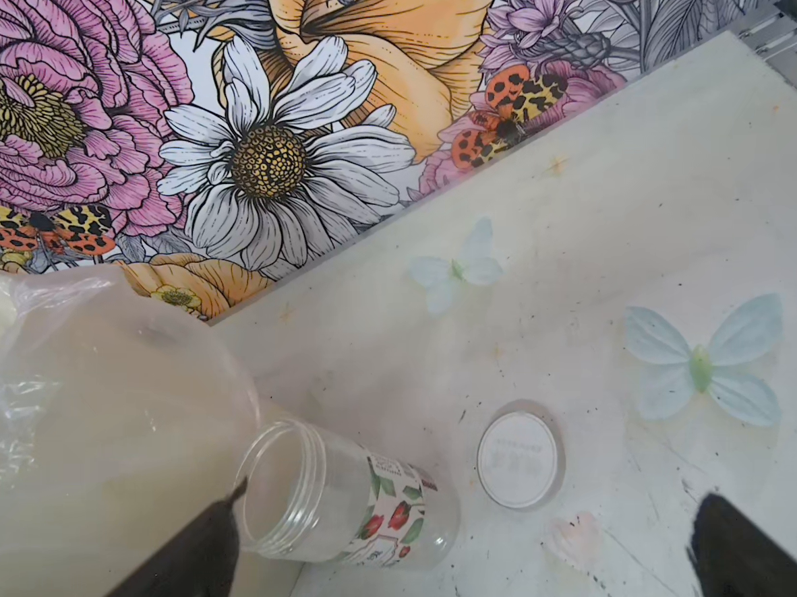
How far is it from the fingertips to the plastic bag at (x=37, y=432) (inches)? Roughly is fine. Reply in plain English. The gap from the gripper tips to the plastic bag at (x=37, y=432) is around 9 inches.
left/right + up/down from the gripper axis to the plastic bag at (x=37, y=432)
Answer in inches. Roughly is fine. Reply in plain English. The in-plane displacement from the gripper axis to the plastic bag at (x=37, y=432) amounts to 8 inches left and 3 inches down.
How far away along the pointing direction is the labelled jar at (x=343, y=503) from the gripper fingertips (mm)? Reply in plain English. For the fingertips to be even with the labelled jar at (x=343, y=503), the arm must advance 103 millimetres.
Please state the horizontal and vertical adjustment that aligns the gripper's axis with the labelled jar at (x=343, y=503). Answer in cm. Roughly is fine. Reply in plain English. The alignment correction needed for the labelled jar at (x=343, y=503) in the gripper's frame is 7 centimetres left and 13 centimetres down.
